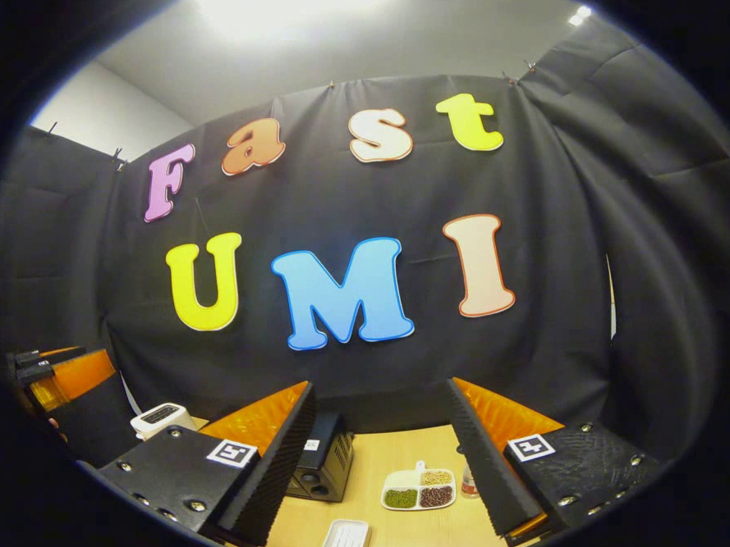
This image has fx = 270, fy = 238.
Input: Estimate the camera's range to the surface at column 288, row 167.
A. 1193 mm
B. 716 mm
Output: B
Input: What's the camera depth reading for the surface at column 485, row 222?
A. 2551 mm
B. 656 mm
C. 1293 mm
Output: B
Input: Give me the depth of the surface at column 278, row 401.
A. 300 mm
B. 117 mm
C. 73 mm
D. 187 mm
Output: B
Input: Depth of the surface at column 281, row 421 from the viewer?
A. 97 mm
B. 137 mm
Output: A
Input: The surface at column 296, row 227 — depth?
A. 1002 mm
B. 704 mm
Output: B
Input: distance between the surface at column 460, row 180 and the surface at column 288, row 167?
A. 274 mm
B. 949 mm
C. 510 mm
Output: C
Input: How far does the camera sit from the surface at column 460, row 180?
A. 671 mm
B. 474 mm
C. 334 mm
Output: A
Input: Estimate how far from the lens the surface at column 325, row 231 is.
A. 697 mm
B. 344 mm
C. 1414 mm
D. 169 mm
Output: A
